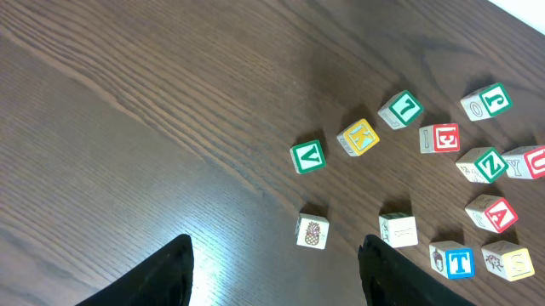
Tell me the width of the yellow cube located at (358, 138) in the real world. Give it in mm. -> 35 millimetres
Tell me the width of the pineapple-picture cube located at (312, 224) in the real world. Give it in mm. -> 34 millimetres
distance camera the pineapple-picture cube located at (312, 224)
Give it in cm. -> 29.2 centimetres
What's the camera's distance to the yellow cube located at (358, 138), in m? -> 0.297 metres
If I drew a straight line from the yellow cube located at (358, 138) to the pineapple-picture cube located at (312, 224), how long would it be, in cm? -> 10.4 centimetres
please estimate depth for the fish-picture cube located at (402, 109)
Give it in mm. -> 300 millimetres
